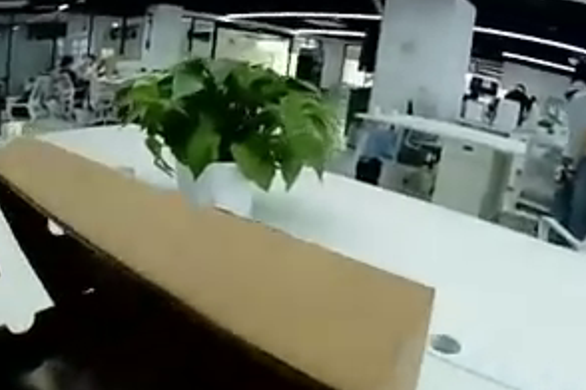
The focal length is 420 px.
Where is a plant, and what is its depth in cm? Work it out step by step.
Pixel: (220, 110)
Opposite edges: (220, 163), (237, 62)
Size in the image = √((237 − 220)² + (163 − 62)²) = 102 px
Actual size ≈ 16.3 cm
Distance from the camera = focal length × actual size / size in the image = 420 × 16.3 / 102 = 67.1 cm
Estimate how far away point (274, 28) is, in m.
5.715
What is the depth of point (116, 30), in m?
5.634
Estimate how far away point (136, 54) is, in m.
5.748
